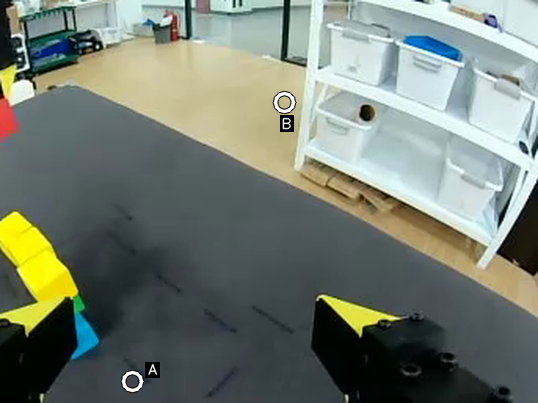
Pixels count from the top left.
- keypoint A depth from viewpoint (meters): 0.22
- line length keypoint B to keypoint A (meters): 2.52
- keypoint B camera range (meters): 2.55
